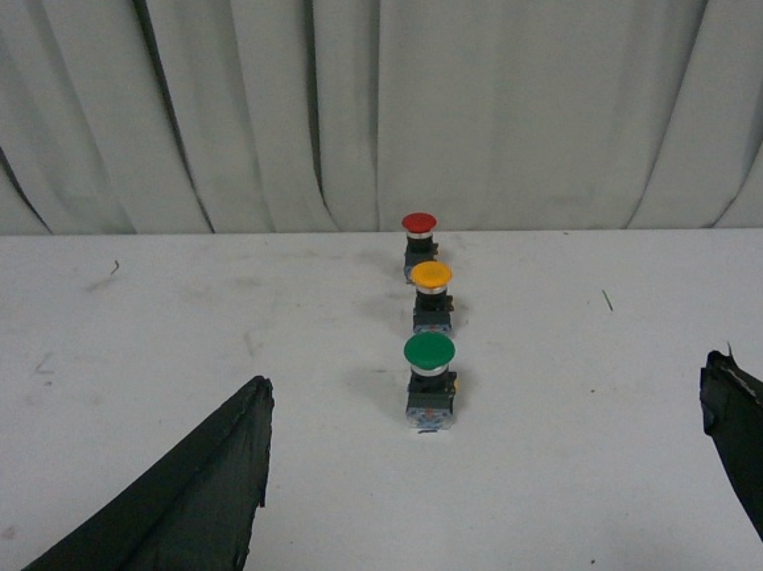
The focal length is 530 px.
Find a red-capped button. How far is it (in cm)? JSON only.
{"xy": [417, 222], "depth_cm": 57.1}
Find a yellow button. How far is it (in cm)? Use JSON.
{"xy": [429, 274], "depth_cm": 47.8}
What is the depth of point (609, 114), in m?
0.595
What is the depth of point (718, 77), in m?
0.560
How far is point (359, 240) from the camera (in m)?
0.690
